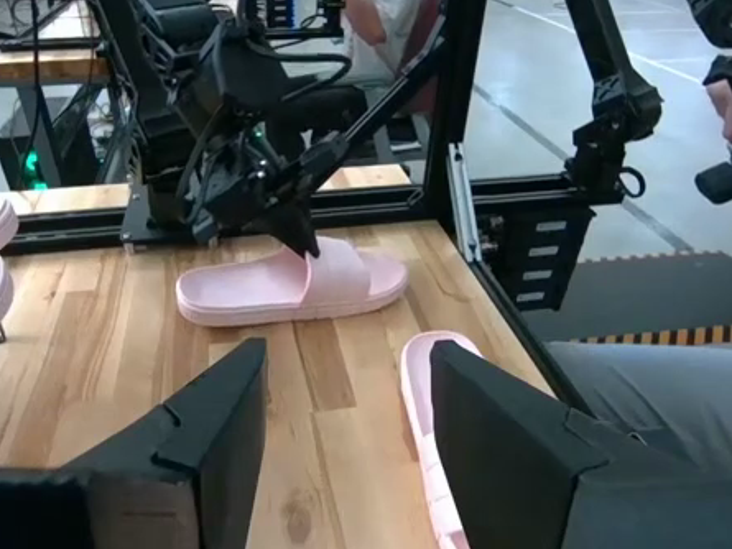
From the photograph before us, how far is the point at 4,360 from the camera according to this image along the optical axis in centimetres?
50.0

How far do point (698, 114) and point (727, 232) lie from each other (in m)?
1.750

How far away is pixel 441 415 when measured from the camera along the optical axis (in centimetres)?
9.6

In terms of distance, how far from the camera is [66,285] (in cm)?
60.3

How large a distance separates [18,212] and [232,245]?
319 mm

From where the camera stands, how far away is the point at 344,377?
0.517m

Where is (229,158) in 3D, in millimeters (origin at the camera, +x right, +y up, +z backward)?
(-130, 110, -495)

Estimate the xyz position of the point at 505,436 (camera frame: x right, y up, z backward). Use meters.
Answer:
(0.018, -0.021, -0.073)

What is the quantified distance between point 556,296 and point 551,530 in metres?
0.880

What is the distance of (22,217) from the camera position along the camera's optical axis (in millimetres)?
689

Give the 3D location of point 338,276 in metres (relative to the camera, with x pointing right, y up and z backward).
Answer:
(-0.031, -0.003, -0.568)

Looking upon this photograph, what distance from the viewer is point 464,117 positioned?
0.692 m

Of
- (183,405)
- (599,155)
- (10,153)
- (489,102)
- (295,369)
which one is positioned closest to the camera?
(183,405)

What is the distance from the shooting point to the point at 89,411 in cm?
45.9

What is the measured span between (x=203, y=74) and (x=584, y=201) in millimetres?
587

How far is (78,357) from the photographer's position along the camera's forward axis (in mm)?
511

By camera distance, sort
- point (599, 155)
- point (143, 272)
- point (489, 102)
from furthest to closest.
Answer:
point (489, 102) → point (599, 155) → point (143, 272)

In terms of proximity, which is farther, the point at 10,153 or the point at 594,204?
the point at 10,153

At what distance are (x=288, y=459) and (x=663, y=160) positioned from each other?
348.4 centimetres

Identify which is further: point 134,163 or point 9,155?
point 9,155

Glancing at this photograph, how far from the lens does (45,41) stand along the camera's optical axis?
5.144ft

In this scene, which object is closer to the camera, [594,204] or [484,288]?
[484,288]

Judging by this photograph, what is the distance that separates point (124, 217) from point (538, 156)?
2646 millimetres
